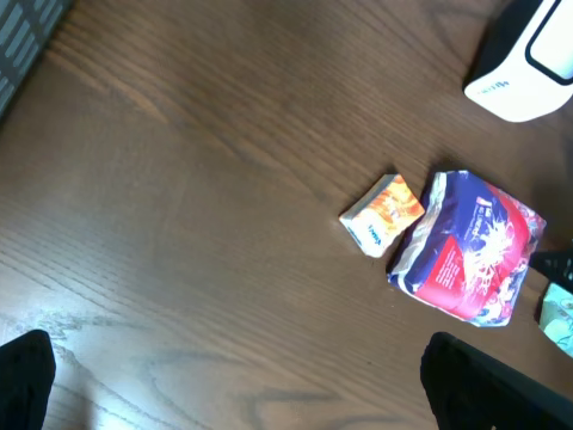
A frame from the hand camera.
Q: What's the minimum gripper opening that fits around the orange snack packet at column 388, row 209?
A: 5 centimeters
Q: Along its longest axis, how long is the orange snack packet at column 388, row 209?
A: 7 centimeters
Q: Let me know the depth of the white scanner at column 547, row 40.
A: 38 centimeters
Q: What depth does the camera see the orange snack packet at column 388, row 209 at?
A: 38 centimeters
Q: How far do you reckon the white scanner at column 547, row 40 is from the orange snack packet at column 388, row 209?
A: 23 centimeters
